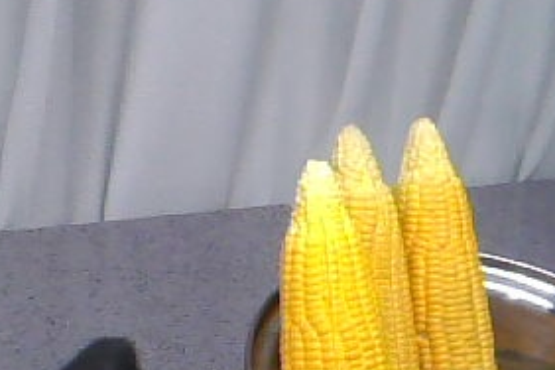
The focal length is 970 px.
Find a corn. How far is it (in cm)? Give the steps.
Location: (437, 221)
Endpoints: (414, 301), (484, 293)
Span in the image = √((484 - 414)² + (301 - 293)²) = 70 px
Actual span ≈ 3.7 cm
Depth = focal length · actual span / span in the image = 970 · 3.7 / 70 = 51.3 cm
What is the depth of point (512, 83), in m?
0.960
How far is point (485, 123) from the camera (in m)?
0.963
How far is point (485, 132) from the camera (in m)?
0.968
